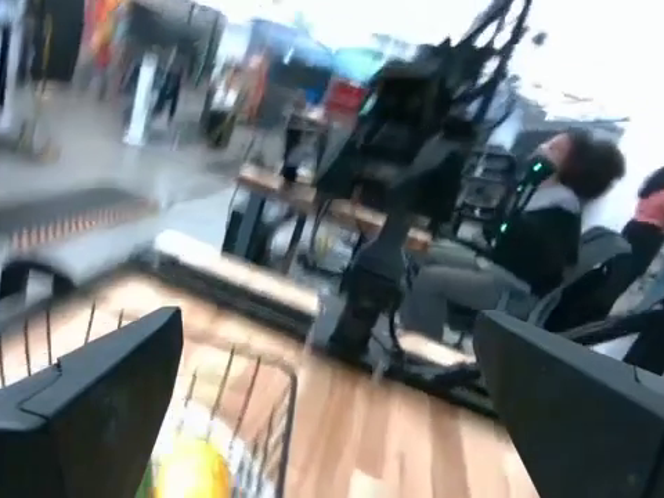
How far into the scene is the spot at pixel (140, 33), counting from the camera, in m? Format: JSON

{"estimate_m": 5.041}

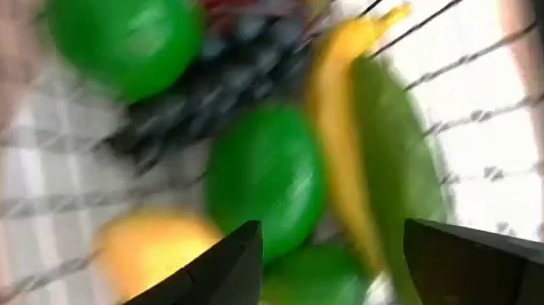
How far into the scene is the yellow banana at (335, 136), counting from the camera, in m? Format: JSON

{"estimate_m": 0.182}

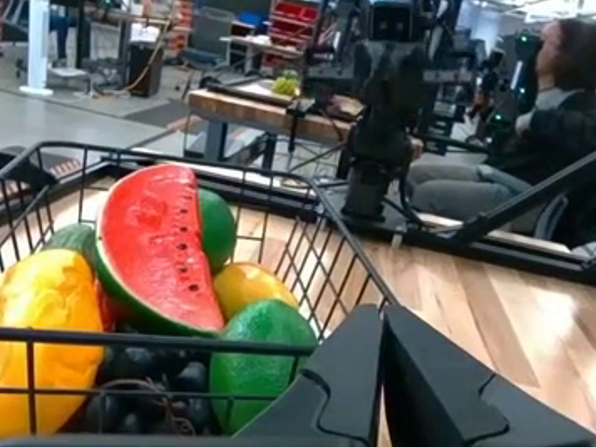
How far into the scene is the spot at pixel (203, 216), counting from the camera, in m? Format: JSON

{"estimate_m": 0.383}

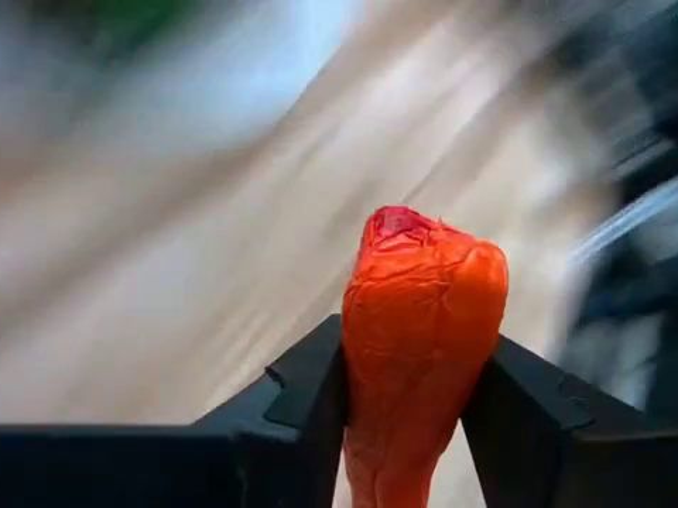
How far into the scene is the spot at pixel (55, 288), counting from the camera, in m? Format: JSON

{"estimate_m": 0.204}

